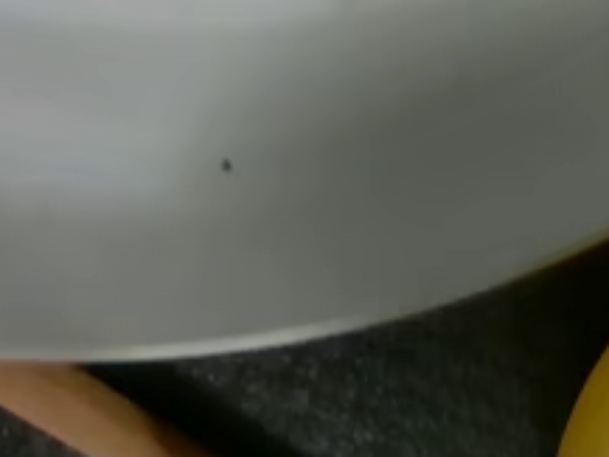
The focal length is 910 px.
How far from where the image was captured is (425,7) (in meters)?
0.09

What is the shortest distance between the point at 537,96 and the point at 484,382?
0.121 feet

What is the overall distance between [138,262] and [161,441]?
0.102 feet

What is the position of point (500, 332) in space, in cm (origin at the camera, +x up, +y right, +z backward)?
(-1.2, 2.3, -10.7)

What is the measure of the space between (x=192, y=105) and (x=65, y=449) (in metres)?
0.05

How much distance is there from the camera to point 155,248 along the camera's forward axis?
0.10 metres

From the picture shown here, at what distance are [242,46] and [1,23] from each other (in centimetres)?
2.2

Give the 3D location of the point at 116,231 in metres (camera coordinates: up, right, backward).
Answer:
(-0.001, -0.018, -0.100)

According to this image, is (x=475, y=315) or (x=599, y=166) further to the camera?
(x=475, y=315)

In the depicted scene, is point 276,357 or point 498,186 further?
point 276,357

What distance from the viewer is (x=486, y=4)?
0.303 ft

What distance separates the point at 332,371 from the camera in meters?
0.11

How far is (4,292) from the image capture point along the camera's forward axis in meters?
0.09

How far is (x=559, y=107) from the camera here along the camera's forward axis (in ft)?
0.30

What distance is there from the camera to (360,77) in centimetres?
9.7

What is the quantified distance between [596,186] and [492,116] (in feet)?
0.05

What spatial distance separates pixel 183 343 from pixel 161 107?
0.085 feet

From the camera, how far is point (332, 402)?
0.375 feet

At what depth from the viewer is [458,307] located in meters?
0.11

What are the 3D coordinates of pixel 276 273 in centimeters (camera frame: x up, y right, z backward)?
(-0.4, -0.2, -9.1)
